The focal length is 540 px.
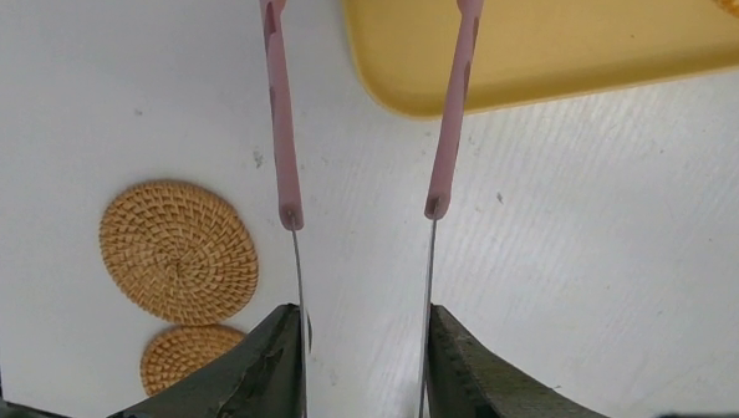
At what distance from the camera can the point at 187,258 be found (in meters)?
0.325

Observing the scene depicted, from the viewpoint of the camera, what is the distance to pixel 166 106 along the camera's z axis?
29.0 cm

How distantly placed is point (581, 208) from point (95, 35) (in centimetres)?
26.9

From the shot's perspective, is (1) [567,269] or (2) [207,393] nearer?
(2) [207,393]

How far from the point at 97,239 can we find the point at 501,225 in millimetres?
241

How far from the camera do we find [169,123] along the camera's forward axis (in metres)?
0.294

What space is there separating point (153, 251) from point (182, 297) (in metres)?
0.035

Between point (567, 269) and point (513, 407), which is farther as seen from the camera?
point (567, 269)

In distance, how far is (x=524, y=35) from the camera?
25.6 cm

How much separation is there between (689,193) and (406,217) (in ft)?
0.497

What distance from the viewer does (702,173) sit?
28.0cm

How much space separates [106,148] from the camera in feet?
0.995

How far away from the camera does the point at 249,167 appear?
301 mm

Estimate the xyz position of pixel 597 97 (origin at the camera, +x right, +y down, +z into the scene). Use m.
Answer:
(0.112, -0.054, 0.269)

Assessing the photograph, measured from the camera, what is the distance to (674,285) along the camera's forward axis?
31.0cm

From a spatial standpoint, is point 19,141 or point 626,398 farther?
point 626,398

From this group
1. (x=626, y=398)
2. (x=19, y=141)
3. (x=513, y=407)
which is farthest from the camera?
(x=626, y=398)

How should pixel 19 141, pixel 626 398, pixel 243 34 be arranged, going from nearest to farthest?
pixel 243 34 < pixel 19 141 < pixel 626 398

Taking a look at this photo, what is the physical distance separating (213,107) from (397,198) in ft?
0.358

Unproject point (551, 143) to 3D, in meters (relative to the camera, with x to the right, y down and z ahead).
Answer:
(0.094, -0.033, 0.281)

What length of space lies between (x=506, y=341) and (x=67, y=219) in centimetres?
28.1

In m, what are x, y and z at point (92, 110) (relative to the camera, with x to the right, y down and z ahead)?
(-0.149, -0.053, 0.294)

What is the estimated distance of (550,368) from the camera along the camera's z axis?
344mm
